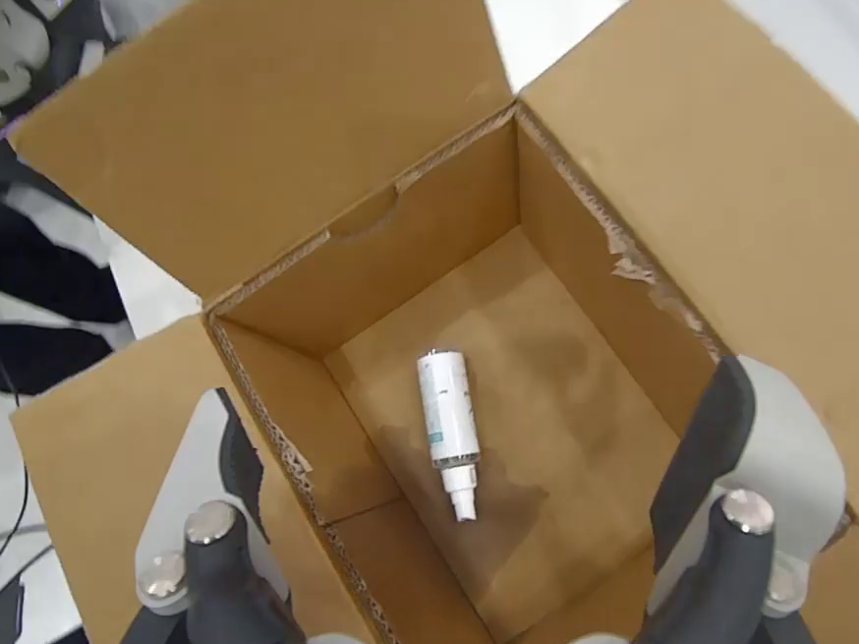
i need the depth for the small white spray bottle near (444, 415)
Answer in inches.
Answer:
approx. 14.6 in
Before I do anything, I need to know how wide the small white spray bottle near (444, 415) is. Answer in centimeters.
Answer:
approx. 3.8 cm
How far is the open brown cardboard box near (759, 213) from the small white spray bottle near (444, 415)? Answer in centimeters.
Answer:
approx. 25.2 cm
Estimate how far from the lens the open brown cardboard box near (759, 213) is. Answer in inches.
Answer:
approx. 9.5 in
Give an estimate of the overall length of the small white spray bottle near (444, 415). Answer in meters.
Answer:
approx. 0.133 m
